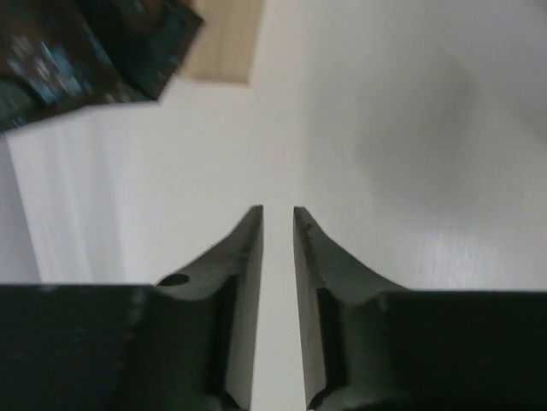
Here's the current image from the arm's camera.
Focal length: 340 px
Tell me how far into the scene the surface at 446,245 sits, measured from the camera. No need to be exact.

19 centimetres

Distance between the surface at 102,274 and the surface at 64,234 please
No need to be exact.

12 centimetres

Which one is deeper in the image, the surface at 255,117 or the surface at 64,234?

the surface at 64,234

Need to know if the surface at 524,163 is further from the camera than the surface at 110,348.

yes

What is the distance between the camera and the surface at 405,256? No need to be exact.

21 centimetres

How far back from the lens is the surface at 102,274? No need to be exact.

44 centimetres

